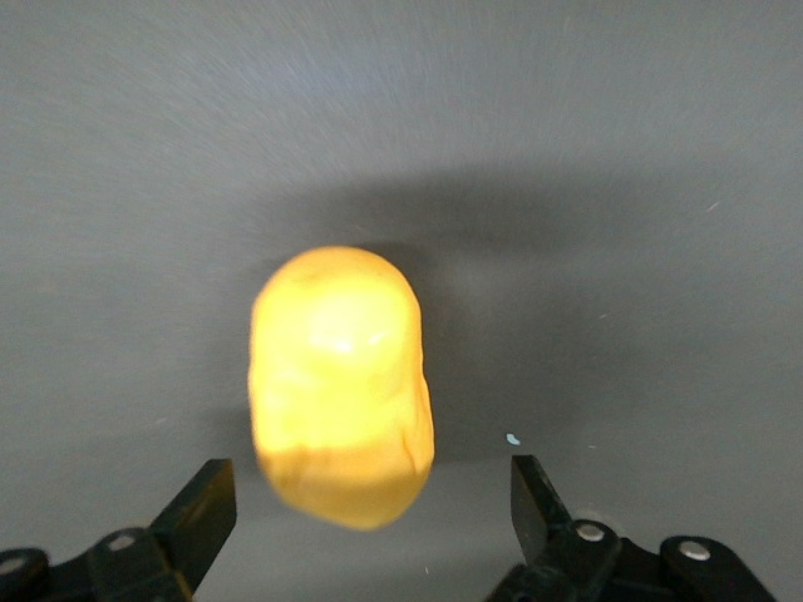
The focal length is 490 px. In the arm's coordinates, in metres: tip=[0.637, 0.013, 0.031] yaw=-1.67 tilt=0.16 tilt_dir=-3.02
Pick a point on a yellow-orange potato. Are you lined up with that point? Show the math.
Yellow-orange potato: at (340, 385)
Where the gripper would land: (374, 490)
Offset right in the picture ≈ -0.007 m
Offset up in the picture ≈ 0.047 m
Picture right, in the arm's axes = (cos(yaw), sin(yaw)) = (cos(-1.67), sin(-1.67)) = (-0.099, -0.995)
Picture up, in the arm's axes = (-sin(yaw), cos(yaw)) = (0.995, -0.099)
Move = offset right * picture right + offset up * picture up = -0.007 * (-0.099, -0.995) + 0.047 * (0.995, -0.099) = (0.047, 0.002) m
Target = tip + move = (0.637, 0.013) + (0.047, 0.002) = (0.684, 0.015) m
Length of the move = sqrt(0.047^2 + 0.002^2) = 0.047 m
Lined up (within 0.02 m)? 0.047 >= 0.02, so no
